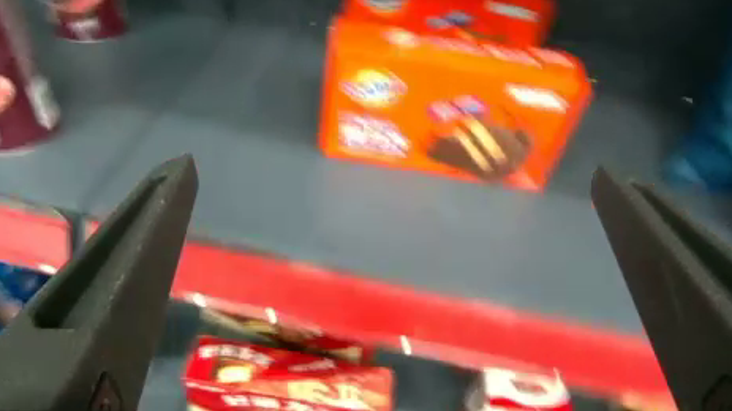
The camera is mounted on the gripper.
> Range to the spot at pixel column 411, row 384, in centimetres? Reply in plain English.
Estimated at 67.6 cm.
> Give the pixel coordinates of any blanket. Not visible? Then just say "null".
null
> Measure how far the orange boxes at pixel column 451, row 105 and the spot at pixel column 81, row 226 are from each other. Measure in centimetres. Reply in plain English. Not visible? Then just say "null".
Just about 25.2 cm.
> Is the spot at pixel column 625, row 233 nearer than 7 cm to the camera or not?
no
